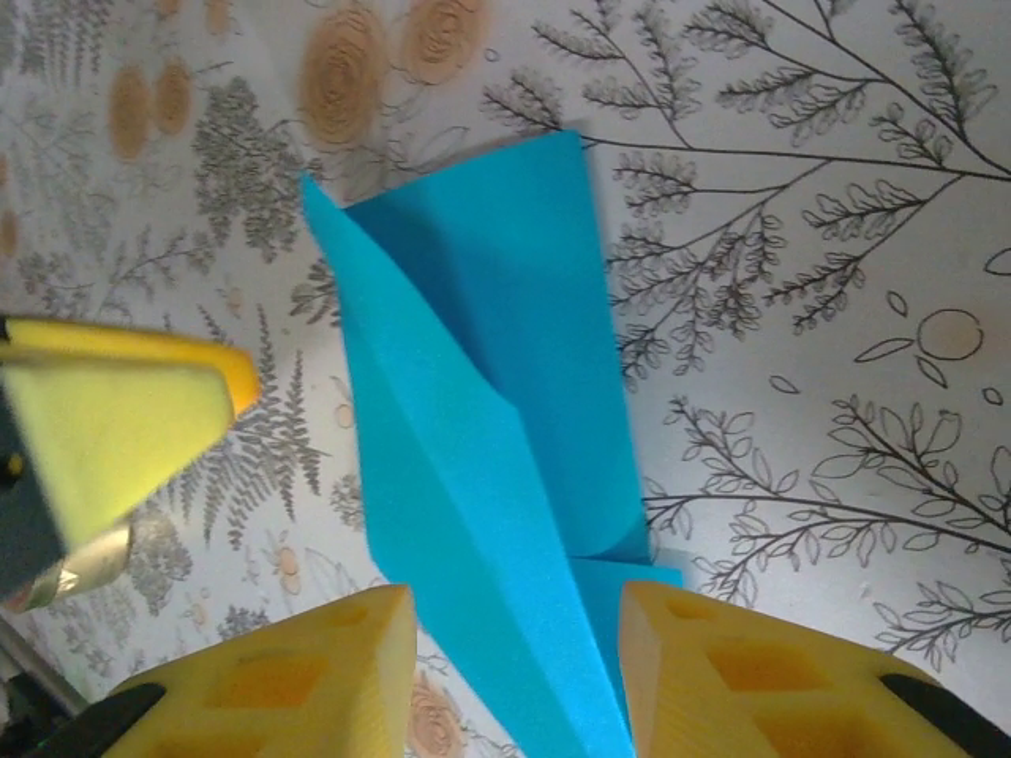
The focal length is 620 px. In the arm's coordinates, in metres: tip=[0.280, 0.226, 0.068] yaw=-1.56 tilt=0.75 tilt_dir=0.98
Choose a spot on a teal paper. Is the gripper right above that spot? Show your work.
Teal paper: pixel (499, 477)
Where the gripper would land: (666, 528)
Gap right in the picture ≈ -0.039 m
Gap up in the picture ≈ 0.008 m
Picture right, in the arm's axes = (cos(yaw), sin(yaw)) = (cos(-1.56), sin(-1.56)) = (0.011, -1.000)
Picture up, in the arm's axes = (-sin(yaw), cos(yaw)) = (1.000, 0.011)
Move = gap right × picture right + gap up × picture up = -0.039 × (0.011, -1.000) + 0.008 × (1.000, 0.011) = (0.008, 0.039) m
Goal = tip + move = (0.280, 0.226) + (0.008, 0.039) = (0.288, 0.265) m
Length of the move = √(0.008² + 0.039²) = 0.040 m
Lined up (within 0.02 m)? 0.040 ≥ 0.02, so no
